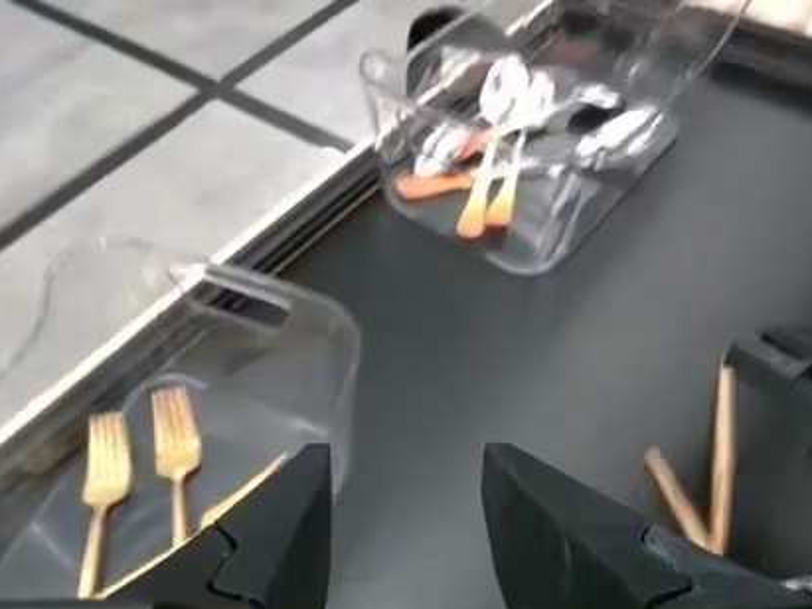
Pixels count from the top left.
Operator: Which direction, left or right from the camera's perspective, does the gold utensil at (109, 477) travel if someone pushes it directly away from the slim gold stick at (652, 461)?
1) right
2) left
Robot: 2) left
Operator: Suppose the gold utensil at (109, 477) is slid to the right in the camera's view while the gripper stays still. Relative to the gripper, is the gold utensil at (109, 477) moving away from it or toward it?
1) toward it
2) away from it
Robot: 1) toward it
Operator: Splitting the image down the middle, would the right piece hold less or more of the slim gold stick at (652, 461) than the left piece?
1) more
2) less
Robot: 1) more
